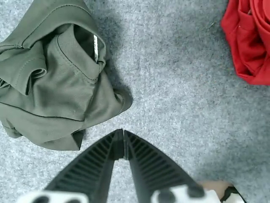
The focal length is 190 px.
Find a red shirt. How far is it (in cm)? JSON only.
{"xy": [247, 42], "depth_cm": 18.3}
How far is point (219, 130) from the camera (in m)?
0.233
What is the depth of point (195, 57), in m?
0.218
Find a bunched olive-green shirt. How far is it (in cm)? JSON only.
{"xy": [55, 80], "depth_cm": 18.7}
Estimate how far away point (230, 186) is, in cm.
25.3
